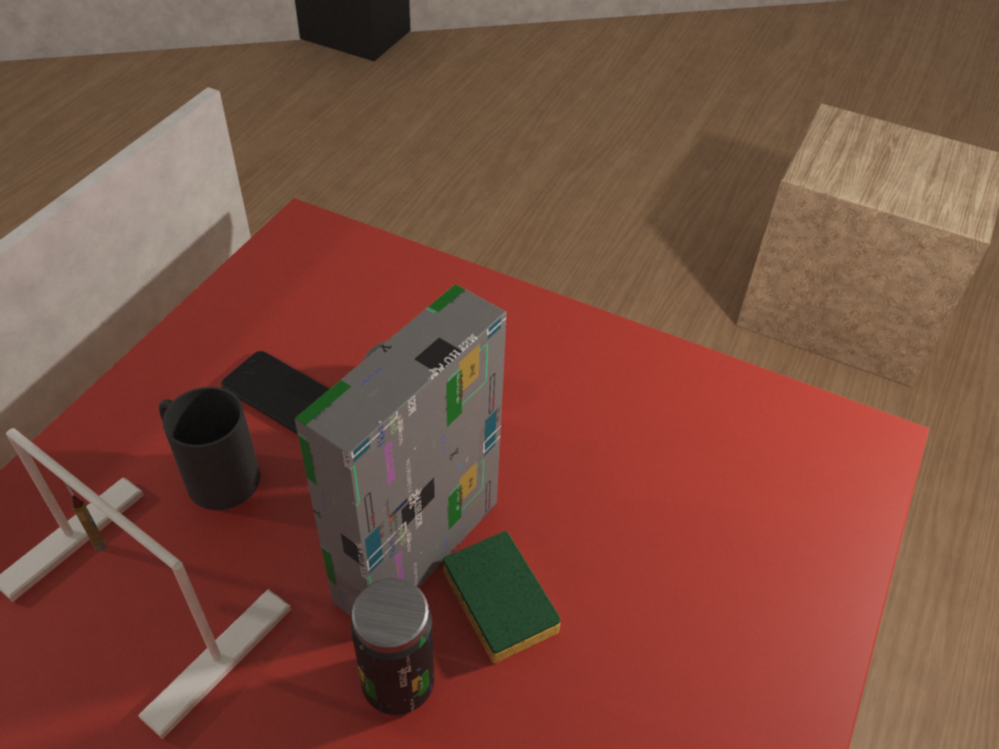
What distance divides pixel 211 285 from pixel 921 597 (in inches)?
56.83

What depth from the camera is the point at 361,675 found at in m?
0.83

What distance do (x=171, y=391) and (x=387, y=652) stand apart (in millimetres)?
499

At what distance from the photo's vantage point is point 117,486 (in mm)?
1004

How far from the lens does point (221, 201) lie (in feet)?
4.58

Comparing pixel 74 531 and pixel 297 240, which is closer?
pixel 74 531

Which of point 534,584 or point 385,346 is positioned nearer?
point 385,346

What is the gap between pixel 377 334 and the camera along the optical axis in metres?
1.18

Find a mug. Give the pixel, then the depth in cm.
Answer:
(218, 462), 94.4 cm

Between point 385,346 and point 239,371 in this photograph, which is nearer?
point 385,346

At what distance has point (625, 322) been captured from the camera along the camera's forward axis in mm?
1212

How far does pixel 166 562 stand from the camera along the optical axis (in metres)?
0.76

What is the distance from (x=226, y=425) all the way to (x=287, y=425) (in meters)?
0.08

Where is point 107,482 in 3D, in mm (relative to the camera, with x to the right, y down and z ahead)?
(-426, 117, 1022)

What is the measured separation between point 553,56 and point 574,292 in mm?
1150

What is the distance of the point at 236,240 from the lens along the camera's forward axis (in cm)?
146.2

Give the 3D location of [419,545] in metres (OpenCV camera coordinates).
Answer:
(-0.077, 0.163, 0.895)

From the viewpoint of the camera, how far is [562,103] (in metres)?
2.95

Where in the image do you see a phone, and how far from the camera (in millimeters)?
(273, 388), 1108 millimeters
